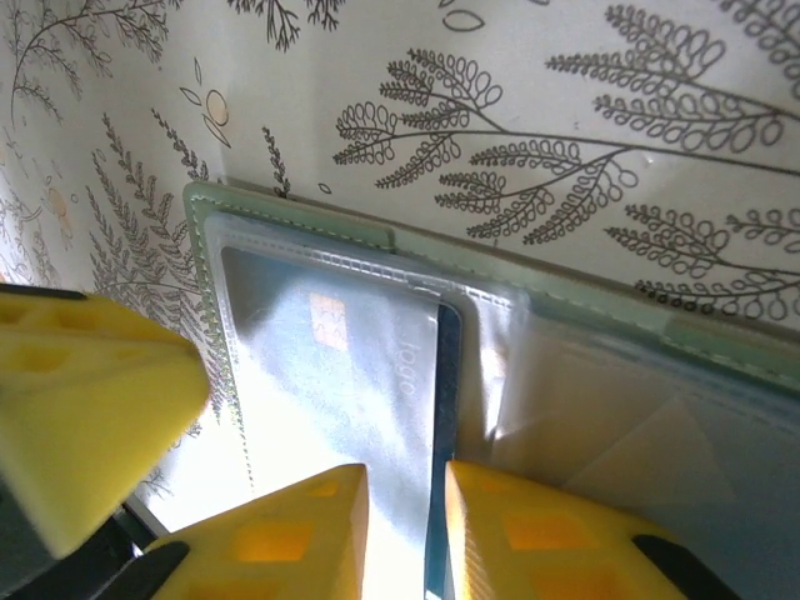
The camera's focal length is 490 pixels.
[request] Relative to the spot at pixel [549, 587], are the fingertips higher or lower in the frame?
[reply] Higher.
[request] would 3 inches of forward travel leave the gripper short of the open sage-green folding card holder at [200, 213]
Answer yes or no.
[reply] No.
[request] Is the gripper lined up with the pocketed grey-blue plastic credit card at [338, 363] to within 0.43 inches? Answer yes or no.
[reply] No.
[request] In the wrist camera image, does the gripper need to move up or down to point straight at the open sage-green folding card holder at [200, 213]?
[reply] Up.
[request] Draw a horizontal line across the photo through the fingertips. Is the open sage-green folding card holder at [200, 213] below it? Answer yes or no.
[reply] No.
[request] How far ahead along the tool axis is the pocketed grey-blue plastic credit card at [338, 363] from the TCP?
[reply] 0.8 inches.
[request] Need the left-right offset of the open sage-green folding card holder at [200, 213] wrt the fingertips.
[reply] 2.0 inches to the left.
